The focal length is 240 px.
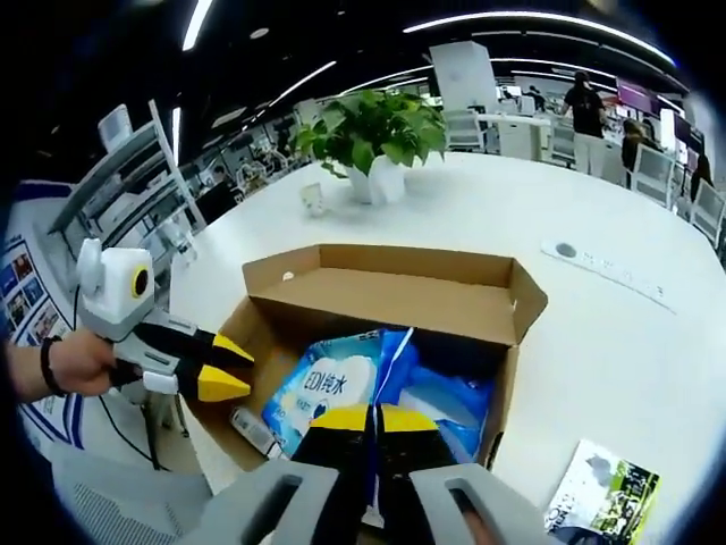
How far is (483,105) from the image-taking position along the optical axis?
134.09 inches

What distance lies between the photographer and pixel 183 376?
0.441 ft

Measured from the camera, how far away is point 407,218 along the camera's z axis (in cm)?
49.3

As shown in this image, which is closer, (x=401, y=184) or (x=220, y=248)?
(x=401, y=184)

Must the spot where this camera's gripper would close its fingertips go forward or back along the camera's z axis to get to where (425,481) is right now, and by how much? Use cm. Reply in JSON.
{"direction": "back", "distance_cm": 8.0}

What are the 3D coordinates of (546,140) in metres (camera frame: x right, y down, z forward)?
(2.113, -1.864, 1.926)

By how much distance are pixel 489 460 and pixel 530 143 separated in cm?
313.0

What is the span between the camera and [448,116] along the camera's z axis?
2393mm

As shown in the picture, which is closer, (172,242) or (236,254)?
(236,254)

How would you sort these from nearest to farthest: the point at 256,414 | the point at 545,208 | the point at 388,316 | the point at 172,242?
the point at 388,316
the point at 256,414
the point at 545,208
the point at 172,242

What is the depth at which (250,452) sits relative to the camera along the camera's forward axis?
6.77 inches

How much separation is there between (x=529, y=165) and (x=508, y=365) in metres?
0.845

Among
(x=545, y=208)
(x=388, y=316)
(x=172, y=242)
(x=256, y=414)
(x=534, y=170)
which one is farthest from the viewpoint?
(x=172, y=242)

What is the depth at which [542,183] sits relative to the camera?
50.6 cm

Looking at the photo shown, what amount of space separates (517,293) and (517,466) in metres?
0.163

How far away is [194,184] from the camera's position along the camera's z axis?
13.216 feet

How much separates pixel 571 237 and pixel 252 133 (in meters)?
6.378

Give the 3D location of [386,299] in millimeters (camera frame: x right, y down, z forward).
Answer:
(12, 7, 239)

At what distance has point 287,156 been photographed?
4.478 m

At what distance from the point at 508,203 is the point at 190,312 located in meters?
0.803

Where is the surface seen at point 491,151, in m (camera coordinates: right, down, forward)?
(1.530, -1.826, 2.456)

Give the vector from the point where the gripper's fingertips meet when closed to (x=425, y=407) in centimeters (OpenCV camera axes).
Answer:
(2.6, 2.7, 2.8)

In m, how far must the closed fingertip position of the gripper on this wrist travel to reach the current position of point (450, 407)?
0.055

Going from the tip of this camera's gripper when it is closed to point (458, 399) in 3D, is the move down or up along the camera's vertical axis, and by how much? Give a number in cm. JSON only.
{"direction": "down", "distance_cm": 2.1}

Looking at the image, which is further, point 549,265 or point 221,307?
point 221,307

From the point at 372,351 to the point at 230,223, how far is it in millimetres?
1133

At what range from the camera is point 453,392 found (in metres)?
0.155
